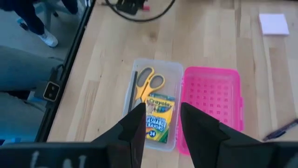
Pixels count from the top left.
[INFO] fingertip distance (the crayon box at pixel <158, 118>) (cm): 25.2
